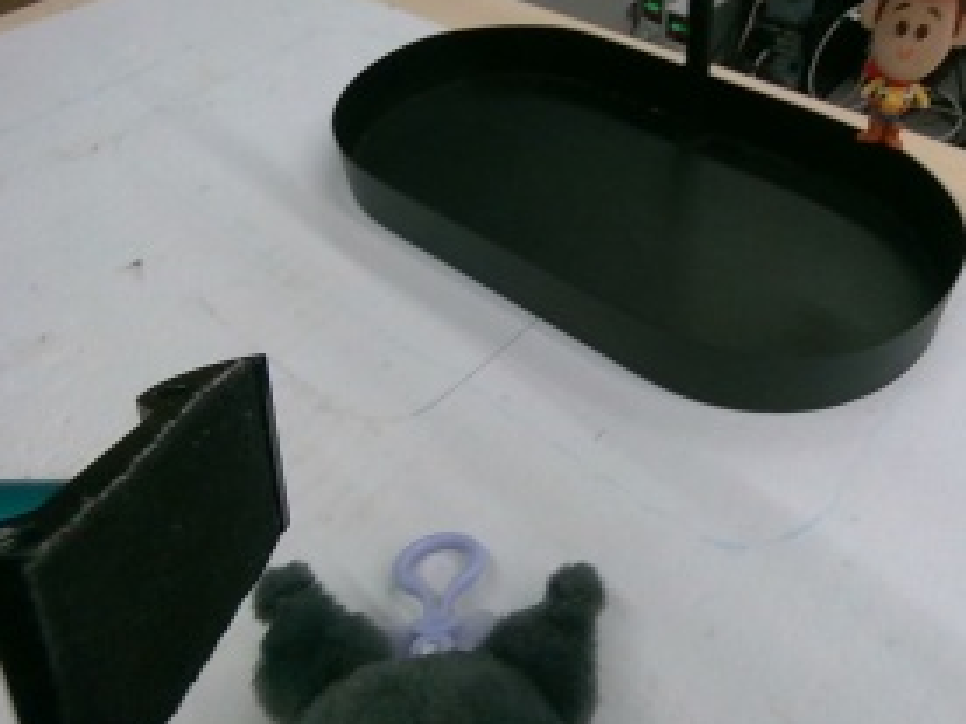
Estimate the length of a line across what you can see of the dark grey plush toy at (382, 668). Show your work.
Physical size ≈ 8.2 cm
Edge pixels: (257, 668), (593, 668)
Apparent size = 593 - 257 = 336 px
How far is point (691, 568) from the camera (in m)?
0.231
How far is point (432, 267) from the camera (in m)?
0.329
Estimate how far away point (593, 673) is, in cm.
18.8
